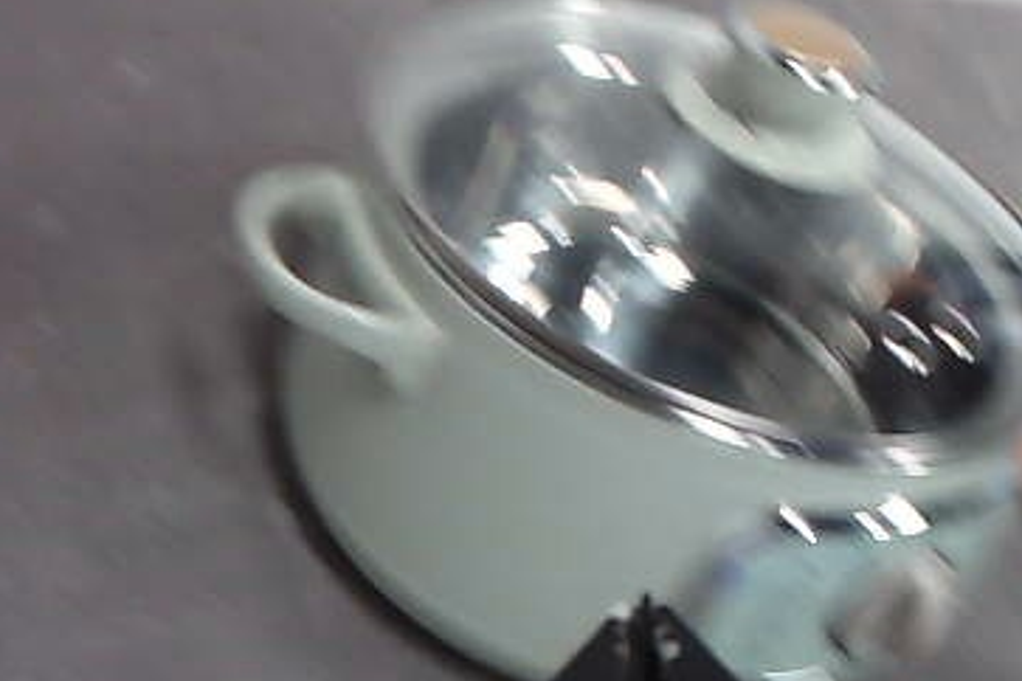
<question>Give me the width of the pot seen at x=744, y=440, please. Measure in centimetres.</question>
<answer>24.5 centimetres</answer>
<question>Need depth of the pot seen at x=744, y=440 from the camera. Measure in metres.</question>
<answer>0.321 metres</answer>
